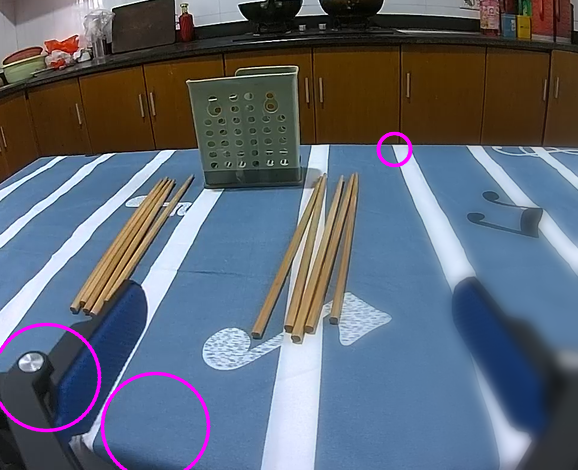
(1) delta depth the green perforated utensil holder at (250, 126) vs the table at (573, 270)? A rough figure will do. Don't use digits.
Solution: sixteen centimetres
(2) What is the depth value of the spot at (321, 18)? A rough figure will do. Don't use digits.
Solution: one hundred seventy-five centimetres
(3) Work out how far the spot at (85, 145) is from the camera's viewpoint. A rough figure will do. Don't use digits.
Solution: one hundred sixty-four centimetres
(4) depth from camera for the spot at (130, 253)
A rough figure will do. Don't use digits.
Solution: thirty-five centimetres
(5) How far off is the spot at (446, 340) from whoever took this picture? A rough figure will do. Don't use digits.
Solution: twenty-four centimetres
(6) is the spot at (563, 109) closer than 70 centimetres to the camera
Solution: no
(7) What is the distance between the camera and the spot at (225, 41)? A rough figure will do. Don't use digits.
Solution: one hundred fifty-four centimetres
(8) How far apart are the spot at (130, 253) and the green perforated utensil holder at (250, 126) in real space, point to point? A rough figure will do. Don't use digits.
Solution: twenty centimetres
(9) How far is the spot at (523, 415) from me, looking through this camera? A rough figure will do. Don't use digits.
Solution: seven centimetres
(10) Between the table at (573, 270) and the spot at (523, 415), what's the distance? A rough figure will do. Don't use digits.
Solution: twenty-nine centimetres
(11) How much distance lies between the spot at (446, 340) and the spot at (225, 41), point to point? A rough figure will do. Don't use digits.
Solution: one hundred sixty-eight centimetres
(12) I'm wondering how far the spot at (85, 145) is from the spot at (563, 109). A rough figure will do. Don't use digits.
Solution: two hundred forty-eight centimetres
